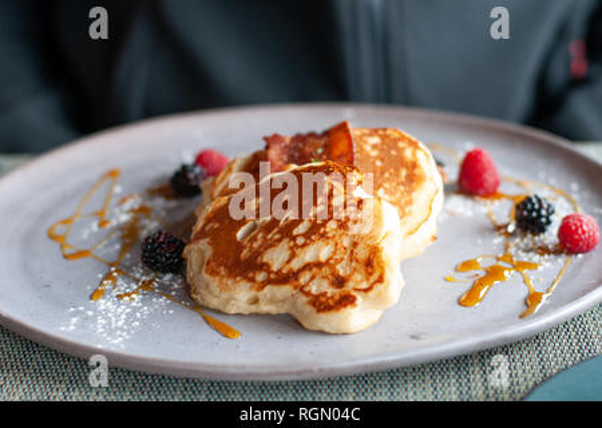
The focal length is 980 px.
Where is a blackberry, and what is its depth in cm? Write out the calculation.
Pixel: (162, 252)
Opposite edges: (145, 238), (181, 268)
Apparent size = √((181 − 145)² + (268 − 238)²) = 47 px
True size ≈ 2.1 cm
Distance = focal length × true size ÷ apparent size = 980 × 2.1 ÷ 47 = 43.8 cm
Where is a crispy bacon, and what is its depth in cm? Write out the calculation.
Pixel: (311, 147)
Opposite edges: (266, 151), (352, 142)
Apparent size = √((352 − 266)² + (151 − 142)²) = 86 px
True size ≈ 4.1 cm
Distance = focal length × true size ÷ apparent size = 980 × 4.1 ÷ 86 = 46.7 cm
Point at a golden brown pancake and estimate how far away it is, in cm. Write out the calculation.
Pixel: (373, 157)
Opposite edges: (234, 159), (440, 189)
Apparent size = √((440 − 234)² + (189 − 159)²) = 208 px
True size ≈ 9.7 cm
Distance = focal length × true size ÷ apparent size = 980 × 9.7 ÷ 208 = 45.7 cm
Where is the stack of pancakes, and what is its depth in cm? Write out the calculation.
Pixel: (316, 245)
Opposite edges: (187, 280), (439, 178)
Apparent size = √((439 − 187)² + (280 − 178)²) = 272 px
True size ≈ 11.4 cm
Distance = focal length × true size ÷ apparent size = 980 × 11.4 ÷ 272 = 41.1 cm
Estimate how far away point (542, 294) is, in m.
0.415
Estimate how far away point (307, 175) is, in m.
0.419
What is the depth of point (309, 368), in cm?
37.4
